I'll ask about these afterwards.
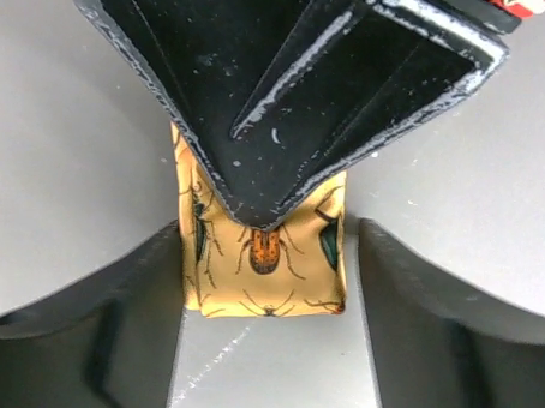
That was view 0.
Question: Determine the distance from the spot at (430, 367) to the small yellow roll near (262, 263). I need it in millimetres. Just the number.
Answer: 59

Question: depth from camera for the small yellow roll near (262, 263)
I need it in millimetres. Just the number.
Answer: 131

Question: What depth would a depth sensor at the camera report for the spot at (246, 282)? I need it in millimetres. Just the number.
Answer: 130

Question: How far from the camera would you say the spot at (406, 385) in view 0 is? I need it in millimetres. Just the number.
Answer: 96

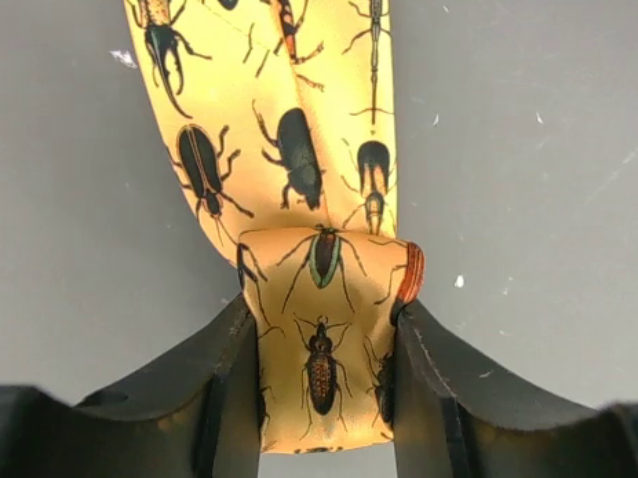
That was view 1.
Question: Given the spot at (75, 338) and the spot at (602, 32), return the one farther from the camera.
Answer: spot at (75, 338)

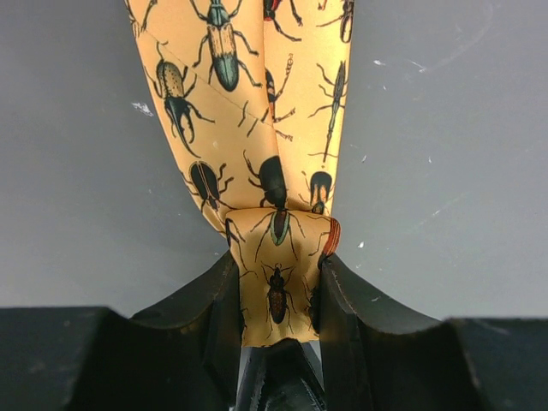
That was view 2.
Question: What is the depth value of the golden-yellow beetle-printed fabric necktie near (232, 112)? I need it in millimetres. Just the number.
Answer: 100

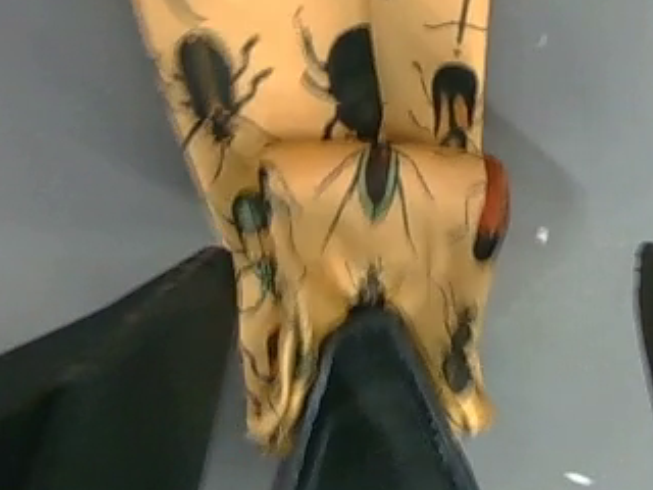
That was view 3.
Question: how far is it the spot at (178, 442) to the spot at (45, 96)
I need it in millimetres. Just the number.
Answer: 64

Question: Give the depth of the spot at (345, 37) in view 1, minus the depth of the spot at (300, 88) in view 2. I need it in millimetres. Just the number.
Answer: 23

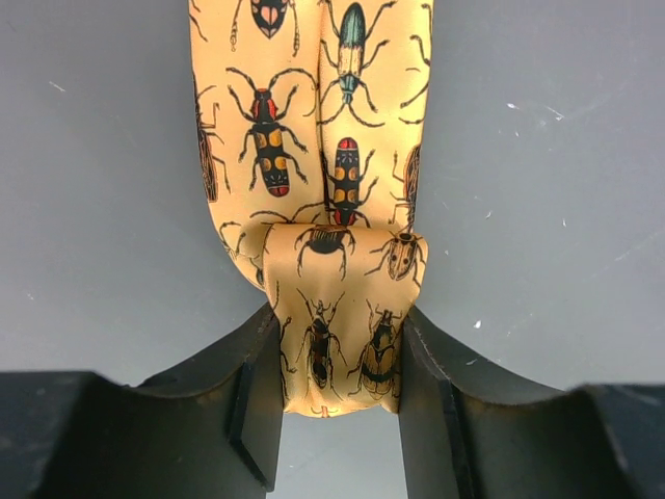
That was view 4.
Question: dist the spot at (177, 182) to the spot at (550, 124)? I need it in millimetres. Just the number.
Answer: 118

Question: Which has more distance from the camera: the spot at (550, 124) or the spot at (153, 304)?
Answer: spot at (153, 304)

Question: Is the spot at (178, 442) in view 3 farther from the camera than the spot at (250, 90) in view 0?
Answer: Yes

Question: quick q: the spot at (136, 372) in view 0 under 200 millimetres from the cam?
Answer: Yes

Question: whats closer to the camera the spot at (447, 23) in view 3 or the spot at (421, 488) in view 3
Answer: spot at (447, 23) in view 3

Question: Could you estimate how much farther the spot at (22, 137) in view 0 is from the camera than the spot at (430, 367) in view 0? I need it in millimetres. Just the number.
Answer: 66

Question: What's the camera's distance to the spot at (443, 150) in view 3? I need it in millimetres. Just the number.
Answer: 139

